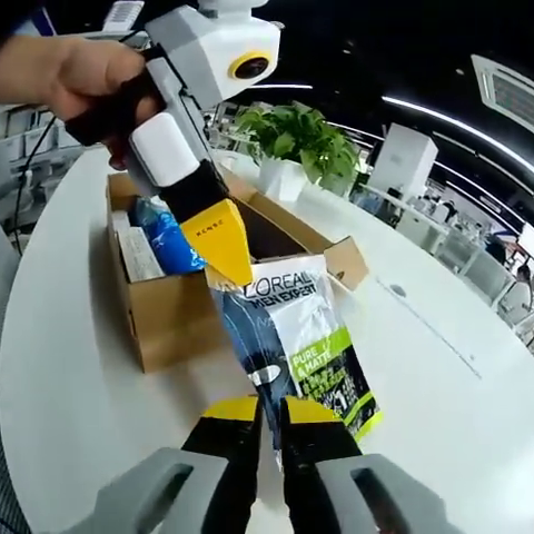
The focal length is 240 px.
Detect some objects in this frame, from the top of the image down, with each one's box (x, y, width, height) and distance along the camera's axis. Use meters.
- green potted plant: [236, 102, 122, 100]; 0.547 m
- brown cardboard box: [108, 171, 260, 202]; 0.143 m
- blue plastic package: [130, 198, 75, 77]; 0.227 m
- white box: [112, 210, 19, 24]; 0.281 m
- white box: [118, 227, 47, 57]; 0.166 m
- gray mesh office chair: [435, 229, 42, 44]; 2.204 m

